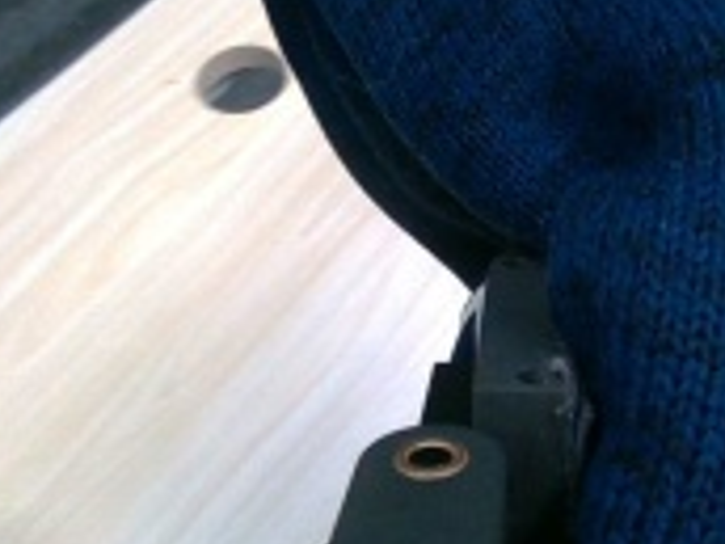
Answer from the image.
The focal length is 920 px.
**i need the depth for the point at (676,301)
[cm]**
7.7 cm.

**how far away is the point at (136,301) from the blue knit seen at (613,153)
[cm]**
39.2 cm.

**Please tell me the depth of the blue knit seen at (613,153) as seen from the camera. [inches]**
3.7 in.

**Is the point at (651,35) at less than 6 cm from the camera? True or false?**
False.

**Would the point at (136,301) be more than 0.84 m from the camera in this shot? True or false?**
False.

